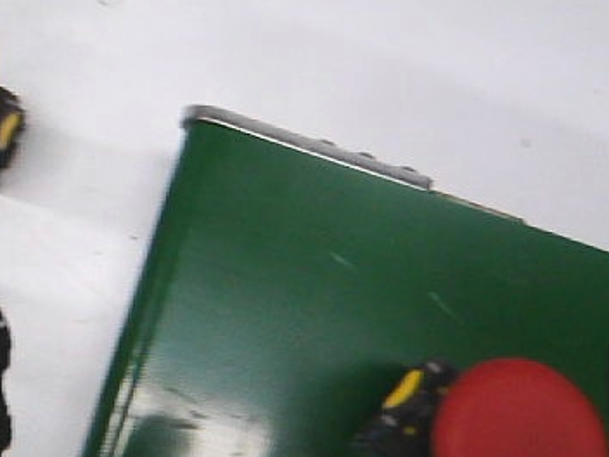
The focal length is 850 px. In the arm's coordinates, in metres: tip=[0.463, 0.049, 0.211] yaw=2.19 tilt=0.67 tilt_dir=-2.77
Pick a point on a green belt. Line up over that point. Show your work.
Green belt: pixel (284, 369)
Spot straight below the gripper: (211, 424)
Error right in the image: about 0.021 m
Error up in the image: about 0.016 m
Image right, in the arm's axes = (cos(yaw), sin(yaw)) = (cos(2.19), sin(2.19)) = (-0.580, 0.814)
Image up, in the arm's axes = (-sin(yaw), cos(yaw)) = (-0.814, -0.580)
Move = error right * image right + error up * image up = 0.021 * (-0.580, 0.814) + 0.016 * (-0.814, -0.580) = (-0.025, 0.008) m
Goal = tip + move = (0.463, 0.049) + (-0.025, 0.008) = (0.438, 0.057) m
Distance to move = sqrt((-0.025)^2 + 0.008^2) = 0.026 m
Lined up before the move (within 0.02 m)? 0.026 >= 0.02, so no
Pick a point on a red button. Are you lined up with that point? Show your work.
Red button: pixel (516, 454)
Spot straight below the gripper: (211, 424)
Error right in the image: about 0.053 m
Error up in the image: about -0.005 m
Image right, in the arm's axes = (cos(yaw), sin(yaw)) = (cos(2.19), sin(2.19)) = (-0.580, 0.814)
Image up, in the arm's axes = (-sin(yaw), cos(yaw)) = (-0.814, -0.580)
Move = error right * image right + error up * image up = 0.053 * (-0.580, 0.814) + (-0.005) * (-0.814, -0.580) = (-0.027, 0.046) m
Goal = tip + move = (0.463, 0.049) + (-0.027, 0.046) = (0.436, 0.095) m
Distance to move = sqrt((-0.027)^2 + 0.046^2) = 0.053 m
Lined up (within 0.02 m)? 0.053 >= 0.02, so no
